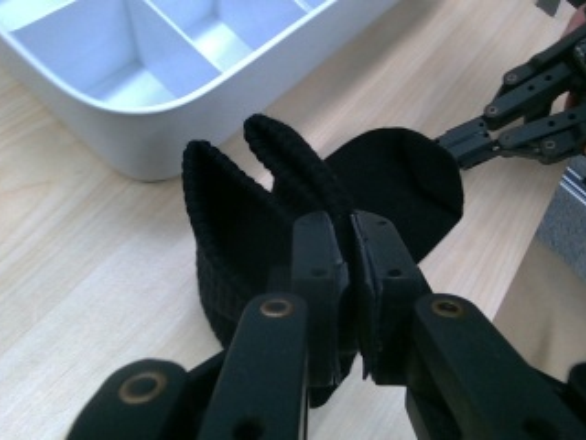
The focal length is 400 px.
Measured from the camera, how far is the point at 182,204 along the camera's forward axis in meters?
0.212

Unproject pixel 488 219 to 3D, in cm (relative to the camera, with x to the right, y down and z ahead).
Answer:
(12.7, -0.1, 25.6)

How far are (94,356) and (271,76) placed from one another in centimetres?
15.6

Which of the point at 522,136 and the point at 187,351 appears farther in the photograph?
the point at 522,136

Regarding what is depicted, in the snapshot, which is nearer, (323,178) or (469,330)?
(469,330)

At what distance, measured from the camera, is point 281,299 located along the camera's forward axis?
0.074 m

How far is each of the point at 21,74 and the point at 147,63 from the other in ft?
0.209

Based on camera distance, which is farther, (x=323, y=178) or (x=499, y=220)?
(x=499, y=220)

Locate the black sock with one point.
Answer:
(262, 211)

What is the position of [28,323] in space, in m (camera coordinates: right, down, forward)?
(-0.119, 0.046, 0.180)

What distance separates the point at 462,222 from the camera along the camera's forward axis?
0.250m

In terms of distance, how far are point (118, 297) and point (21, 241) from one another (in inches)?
2.07

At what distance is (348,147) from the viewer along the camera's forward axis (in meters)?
0.234

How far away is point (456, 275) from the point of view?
0.779 feet

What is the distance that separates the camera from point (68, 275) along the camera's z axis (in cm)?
18.9

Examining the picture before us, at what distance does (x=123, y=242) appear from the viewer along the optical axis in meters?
0.200

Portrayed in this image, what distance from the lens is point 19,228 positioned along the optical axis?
0.191 meters

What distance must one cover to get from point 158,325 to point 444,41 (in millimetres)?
281
